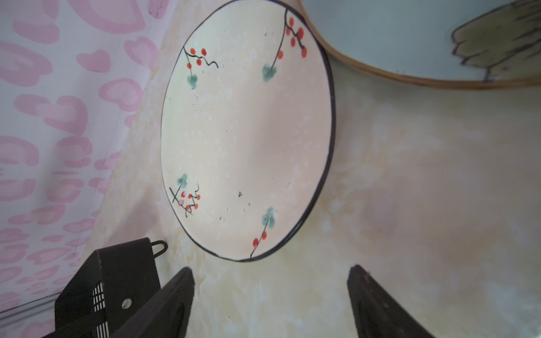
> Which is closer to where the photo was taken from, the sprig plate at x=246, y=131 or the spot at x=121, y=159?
the sprig plate at x=246, y=131
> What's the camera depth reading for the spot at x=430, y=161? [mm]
about 101 mm
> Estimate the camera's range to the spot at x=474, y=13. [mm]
about 86 mm
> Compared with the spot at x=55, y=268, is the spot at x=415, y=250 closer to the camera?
yes
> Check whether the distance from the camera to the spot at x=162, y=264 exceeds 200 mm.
yes
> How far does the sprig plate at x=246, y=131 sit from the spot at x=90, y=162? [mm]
about 393 mm
